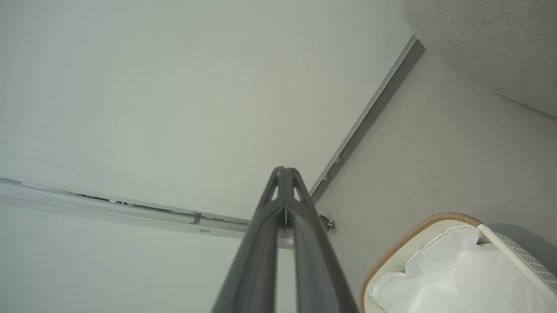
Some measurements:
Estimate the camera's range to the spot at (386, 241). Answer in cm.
54.7 cm

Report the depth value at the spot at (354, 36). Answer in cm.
53.6 cm

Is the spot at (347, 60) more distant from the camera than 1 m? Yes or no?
No

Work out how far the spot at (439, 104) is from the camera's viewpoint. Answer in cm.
50.4 cm

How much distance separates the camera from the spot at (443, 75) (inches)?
20.1 in

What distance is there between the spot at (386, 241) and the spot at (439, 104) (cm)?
36.6 cm

